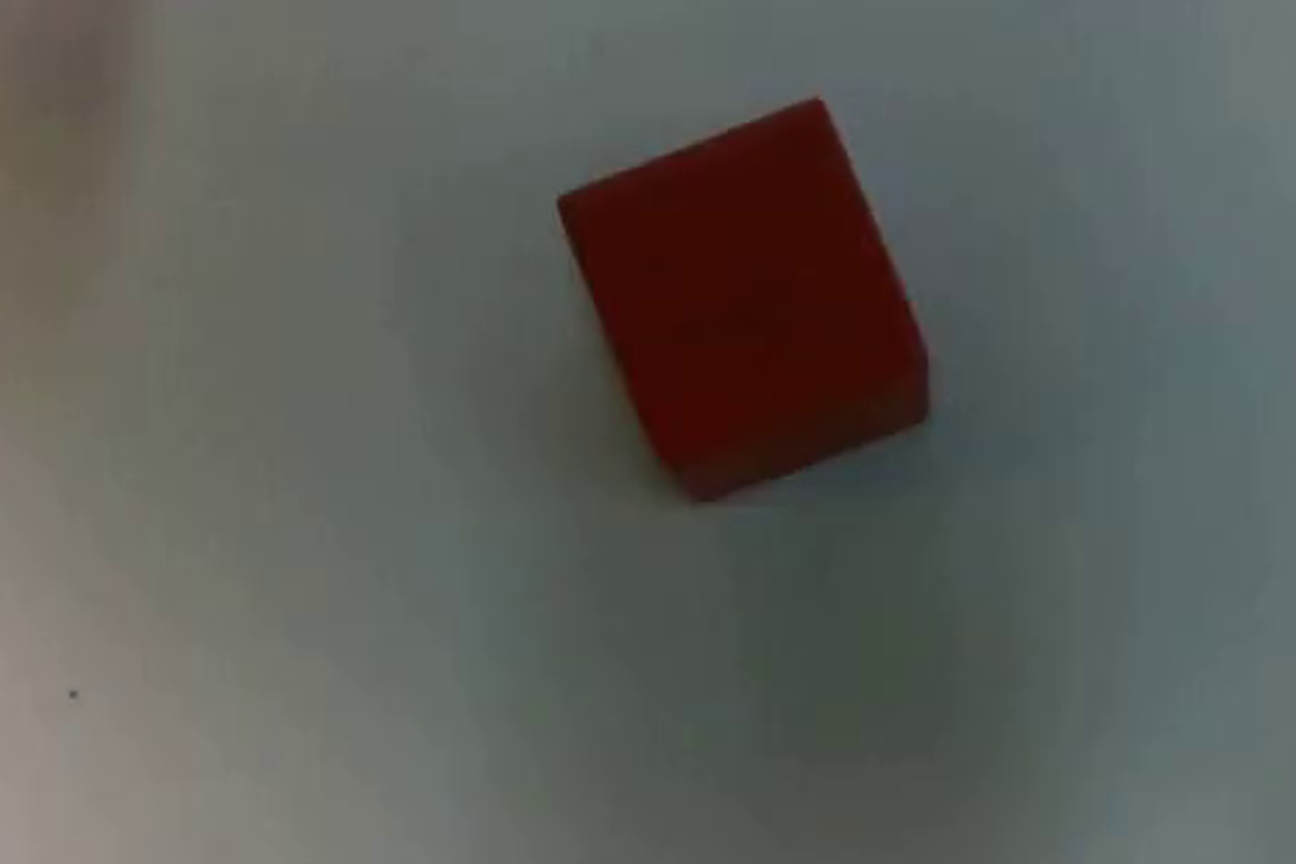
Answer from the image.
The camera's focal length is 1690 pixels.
[request] Does the red cube stretch wider than 30 millimetres? Reply YES or NO.
[reply] YES
[request] Estimate depth: the red cube. Report lengths in millimeters.
[reply] about 278 millimetres
